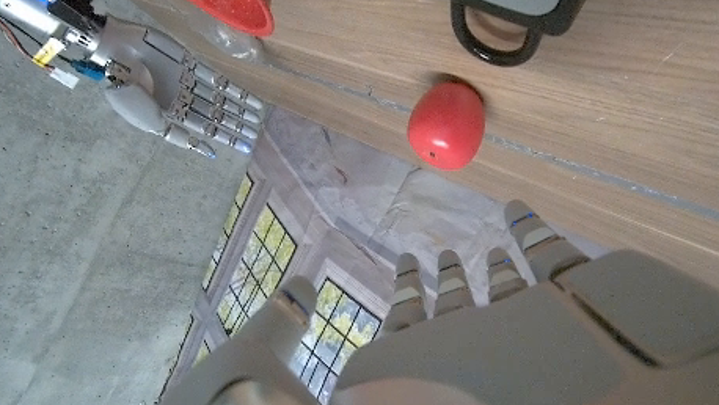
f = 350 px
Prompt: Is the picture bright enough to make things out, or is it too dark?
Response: Bright enough

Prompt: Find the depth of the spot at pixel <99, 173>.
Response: 90.9 centimeters.

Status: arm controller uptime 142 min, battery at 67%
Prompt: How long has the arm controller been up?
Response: 142 min

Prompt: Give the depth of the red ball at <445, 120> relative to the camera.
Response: 32.9 centimeters.

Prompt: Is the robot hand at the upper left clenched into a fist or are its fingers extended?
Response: Its fingers are extended.

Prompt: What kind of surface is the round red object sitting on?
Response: It is sitting on a brown surface with a wood grain look.

